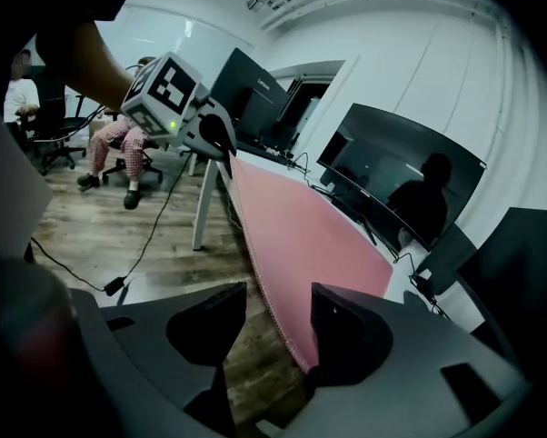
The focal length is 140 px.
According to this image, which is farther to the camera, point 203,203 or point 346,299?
point 203,203

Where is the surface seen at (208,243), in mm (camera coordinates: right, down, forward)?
(-517, 200, 1029)

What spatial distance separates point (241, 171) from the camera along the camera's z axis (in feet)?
1.041

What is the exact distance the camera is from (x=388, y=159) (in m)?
0.402

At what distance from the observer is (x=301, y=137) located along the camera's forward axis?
0.987 metres

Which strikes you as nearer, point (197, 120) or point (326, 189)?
point (197, 120)

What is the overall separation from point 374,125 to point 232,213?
55.52 inches

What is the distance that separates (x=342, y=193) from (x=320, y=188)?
0.114 meters

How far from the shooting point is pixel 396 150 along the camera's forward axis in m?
0.374

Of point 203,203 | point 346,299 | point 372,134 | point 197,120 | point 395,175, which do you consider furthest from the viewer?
point 203,203

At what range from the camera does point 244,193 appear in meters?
0.237

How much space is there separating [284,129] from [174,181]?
132.9cm

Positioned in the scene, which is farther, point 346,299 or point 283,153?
point 283,153

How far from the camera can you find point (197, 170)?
1820 millimetres

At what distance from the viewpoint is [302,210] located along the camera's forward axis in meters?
0.310

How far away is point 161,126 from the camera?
0.123 metres

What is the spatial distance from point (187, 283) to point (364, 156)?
1.141 metres

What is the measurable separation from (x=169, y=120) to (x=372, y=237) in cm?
58.5

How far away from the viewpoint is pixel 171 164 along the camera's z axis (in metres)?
1.606

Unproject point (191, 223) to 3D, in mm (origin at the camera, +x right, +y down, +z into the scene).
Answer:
(-709, 37, 1087)

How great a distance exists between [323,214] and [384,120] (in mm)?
501

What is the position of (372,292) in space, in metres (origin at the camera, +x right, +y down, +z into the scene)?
(0.149, 0.111, 0.168)

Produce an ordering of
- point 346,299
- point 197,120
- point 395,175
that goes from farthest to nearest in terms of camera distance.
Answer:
point 395,175
point 197,120
point 346,299
